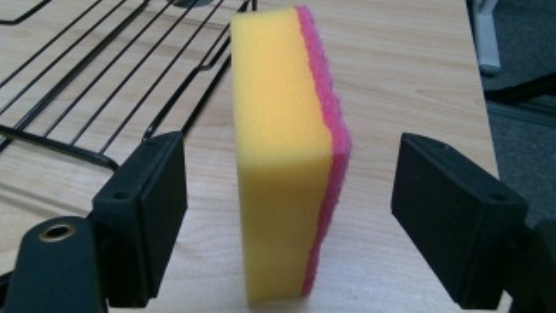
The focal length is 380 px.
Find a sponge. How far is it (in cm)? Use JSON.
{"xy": [287, 147], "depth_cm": 9.4}
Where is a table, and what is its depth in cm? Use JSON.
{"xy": [404, 51], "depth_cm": 29.6}
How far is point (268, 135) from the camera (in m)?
0.097
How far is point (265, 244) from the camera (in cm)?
12.8
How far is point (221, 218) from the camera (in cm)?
20.4
